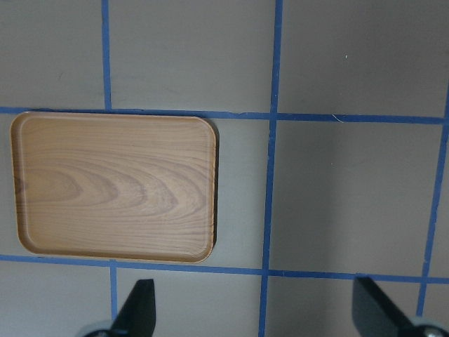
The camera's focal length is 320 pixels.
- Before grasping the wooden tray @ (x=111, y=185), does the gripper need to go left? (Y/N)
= Y
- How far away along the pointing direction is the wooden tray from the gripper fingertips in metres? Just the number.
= 0.336
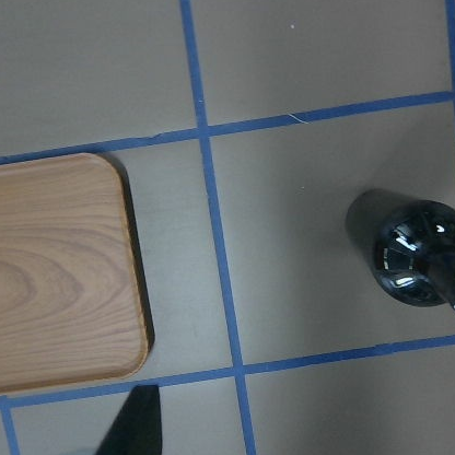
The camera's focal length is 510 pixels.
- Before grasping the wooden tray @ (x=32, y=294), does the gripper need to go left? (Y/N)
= Y
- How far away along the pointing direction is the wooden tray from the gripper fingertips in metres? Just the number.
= 0.334
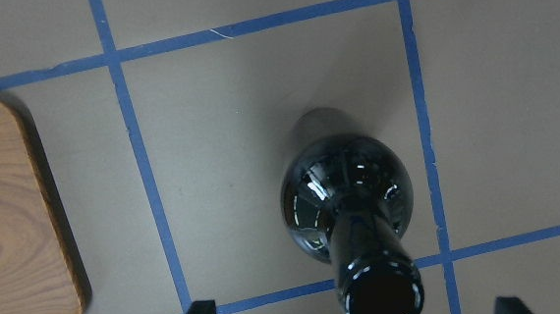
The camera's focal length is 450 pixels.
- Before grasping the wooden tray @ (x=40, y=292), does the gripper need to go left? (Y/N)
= Y
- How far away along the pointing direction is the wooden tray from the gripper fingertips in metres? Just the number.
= 0.232
